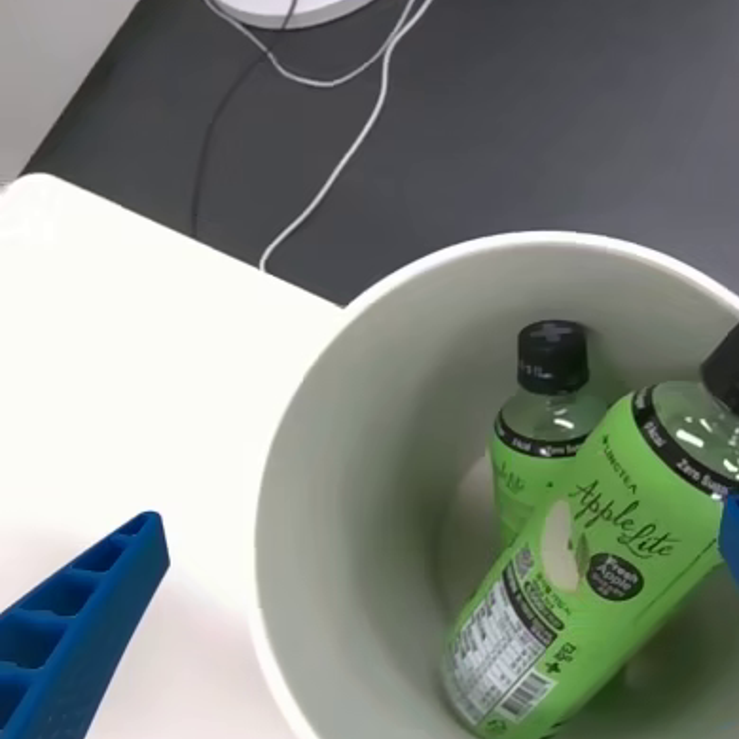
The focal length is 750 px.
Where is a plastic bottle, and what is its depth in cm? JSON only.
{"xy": [643, 514], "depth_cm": 24.0}
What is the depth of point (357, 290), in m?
1.345
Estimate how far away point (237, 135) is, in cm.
153.8
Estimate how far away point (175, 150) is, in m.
1.554
